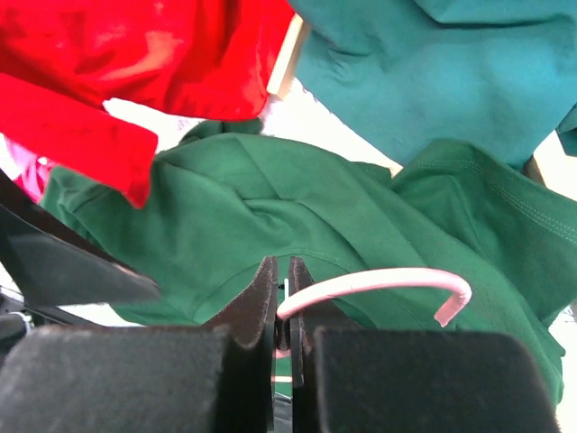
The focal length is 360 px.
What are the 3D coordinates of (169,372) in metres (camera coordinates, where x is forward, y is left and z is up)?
(0.032, 0.011, -0.014)

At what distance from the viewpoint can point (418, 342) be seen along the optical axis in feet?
0.109

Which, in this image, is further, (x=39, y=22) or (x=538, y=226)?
(x=538, y=226)

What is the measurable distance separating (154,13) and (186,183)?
0.428 feet

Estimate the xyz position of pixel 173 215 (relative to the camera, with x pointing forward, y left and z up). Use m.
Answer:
(0.313, 0.102, 0.005)

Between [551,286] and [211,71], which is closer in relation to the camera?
[551,286]

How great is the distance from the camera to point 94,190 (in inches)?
11.87

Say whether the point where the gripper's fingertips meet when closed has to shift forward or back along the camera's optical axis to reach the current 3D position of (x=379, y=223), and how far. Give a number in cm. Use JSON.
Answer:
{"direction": "forward", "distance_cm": 9.0}

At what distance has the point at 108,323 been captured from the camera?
1.431 ft

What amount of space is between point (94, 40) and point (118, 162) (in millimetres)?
74

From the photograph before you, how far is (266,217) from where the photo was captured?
300 millimetres

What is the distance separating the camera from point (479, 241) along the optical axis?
0.270 metres

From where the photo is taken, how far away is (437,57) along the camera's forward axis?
274mm

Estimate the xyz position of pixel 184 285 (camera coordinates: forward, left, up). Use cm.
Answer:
(31.3, 9.3, -5.8)

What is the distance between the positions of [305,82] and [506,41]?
0.174m

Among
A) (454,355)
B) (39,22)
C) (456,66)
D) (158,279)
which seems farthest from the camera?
(158,279)

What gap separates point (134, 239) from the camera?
1.025ft

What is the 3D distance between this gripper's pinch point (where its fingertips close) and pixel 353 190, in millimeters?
119

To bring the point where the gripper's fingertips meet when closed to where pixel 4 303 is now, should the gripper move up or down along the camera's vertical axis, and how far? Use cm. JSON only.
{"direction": "down", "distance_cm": 10.0}

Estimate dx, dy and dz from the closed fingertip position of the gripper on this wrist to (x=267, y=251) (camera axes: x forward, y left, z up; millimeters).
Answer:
(150, 17, -7)

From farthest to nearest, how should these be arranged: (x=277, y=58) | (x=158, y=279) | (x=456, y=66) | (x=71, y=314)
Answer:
1. (x=71, y=314)
2. (x=277, y=58)
3. (x=158, y=279)
4. (x=456, y=66)

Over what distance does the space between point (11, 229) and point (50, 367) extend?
182mm

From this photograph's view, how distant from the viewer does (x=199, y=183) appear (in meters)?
0.307

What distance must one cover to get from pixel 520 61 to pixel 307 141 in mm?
183

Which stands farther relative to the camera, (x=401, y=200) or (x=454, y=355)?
(x=401, y=200)

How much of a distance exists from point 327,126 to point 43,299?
10.53 inches

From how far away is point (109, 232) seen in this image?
30.2 centimetres
